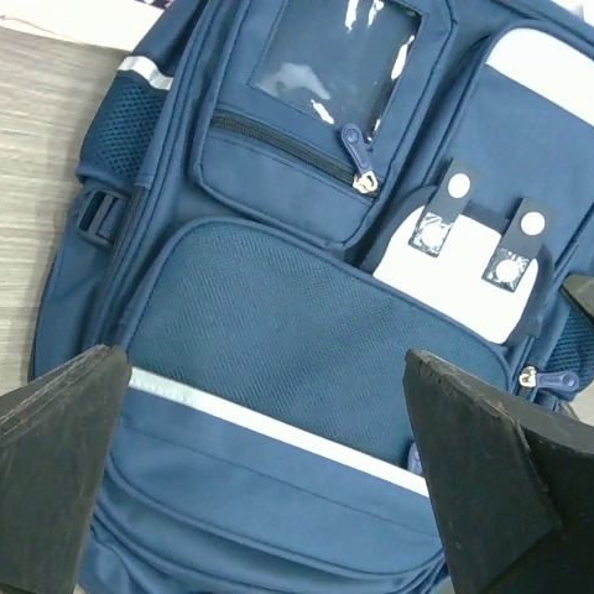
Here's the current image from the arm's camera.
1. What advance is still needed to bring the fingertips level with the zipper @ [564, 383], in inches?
3.7 in
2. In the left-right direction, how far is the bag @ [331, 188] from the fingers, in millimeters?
Right 41 mm
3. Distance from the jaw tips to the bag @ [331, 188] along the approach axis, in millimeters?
166 mm
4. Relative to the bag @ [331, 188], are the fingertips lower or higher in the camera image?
Lower
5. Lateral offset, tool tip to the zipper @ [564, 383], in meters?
Right 0.215 m
